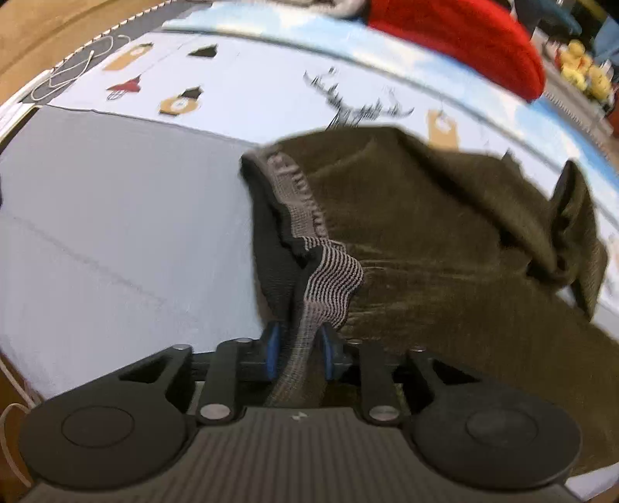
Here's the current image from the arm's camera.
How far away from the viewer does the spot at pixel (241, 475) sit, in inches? 1.6 inches
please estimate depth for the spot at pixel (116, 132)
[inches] 12.6 inches
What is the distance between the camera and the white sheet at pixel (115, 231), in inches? 10.1 inches
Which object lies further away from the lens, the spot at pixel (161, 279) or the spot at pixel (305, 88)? The spot at pixel (305, 88)
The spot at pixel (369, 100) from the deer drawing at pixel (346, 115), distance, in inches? 2.9 inches
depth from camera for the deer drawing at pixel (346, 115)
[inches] 15.2 inches
